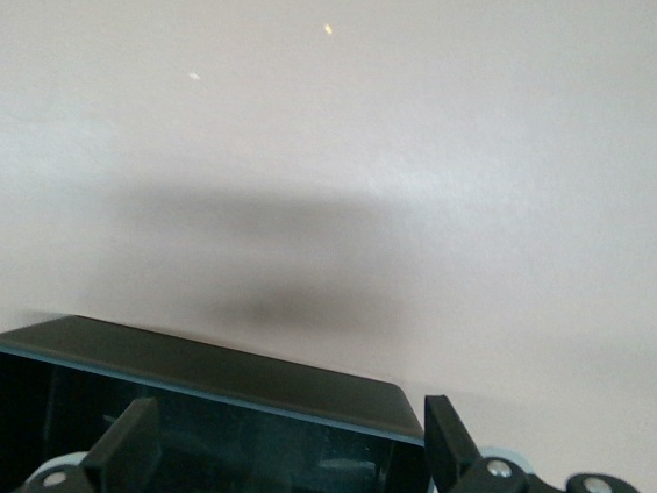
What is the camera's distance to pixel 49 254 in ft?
1.277

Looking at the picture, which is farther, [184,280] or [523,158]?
[184,280]

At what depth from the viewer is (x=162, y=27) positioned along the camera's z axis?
14.30 inches

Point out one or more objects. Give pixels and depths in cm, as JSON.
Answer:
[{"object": "wall", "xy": [233, 273], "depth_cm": 37.9}]

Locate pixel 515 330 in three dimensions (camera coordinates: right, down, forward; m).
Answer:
(0.152, 0.068, 0.367)

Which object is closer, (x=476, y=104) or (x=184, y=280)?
(x=476, y=104)

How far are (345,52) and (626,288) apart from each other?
0.955ft

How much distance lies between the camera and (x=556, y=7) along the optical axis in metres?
0.343

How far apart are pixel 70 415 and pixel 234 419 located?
0.153 m

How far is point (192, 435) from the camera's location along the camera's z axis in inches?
15.07

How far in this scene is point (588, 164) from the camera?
350mm

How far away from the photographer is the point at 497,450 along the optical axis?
0.377m

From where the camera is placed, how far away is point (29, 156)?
38.2 centimetres

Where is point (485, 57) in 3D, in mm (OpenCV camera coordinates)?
(123, -148, 349)

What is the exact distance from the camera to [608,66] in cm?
34.4

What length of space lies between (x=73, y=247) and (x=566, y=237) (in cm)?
41.2

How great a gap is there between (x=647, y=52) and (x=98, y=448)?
1.402ft
